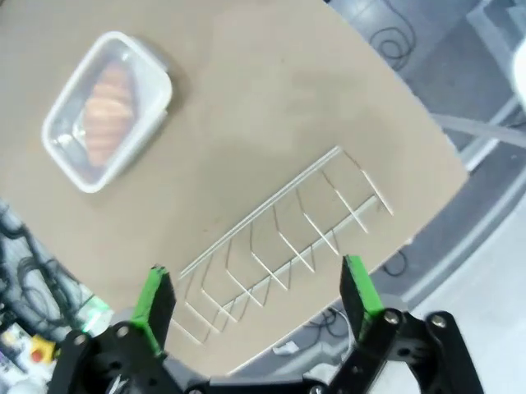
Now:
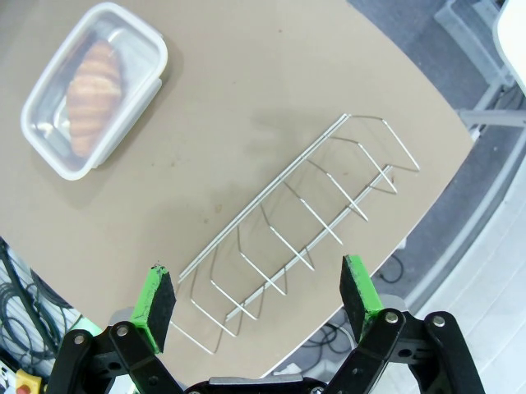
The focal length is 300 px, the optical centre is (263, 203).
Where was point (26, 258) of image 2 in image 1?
[48, 245]
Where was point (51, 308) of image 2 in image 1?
[69, 282]
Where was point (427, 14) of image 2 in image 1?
[459, 14]
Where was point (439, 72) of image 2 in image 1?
[464, 74]
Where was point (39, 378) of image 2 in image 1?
[53, 343]
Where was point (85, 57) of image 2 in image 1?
[99, 79]
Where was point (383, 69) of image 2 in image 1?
[382, 103]
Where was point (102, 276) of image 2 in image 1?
[115, 266]
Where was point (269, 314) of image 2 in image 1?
[256, 312]
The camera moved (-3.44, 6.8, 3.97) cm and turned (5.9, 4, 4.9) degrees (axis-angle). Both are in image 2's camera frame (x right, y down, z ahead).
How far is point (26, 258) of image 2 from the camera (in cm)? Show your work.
Same point in image 1: (48, 245)
Lens distortion: too large to triangulate
Depth by eye ≈ 37.5 cm
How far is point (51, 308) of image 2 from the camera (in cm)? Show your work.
Same point in image 1: (69, 282)
Lens distortion: too large to triangulate
Depth by eye ≈ 54.7 cm
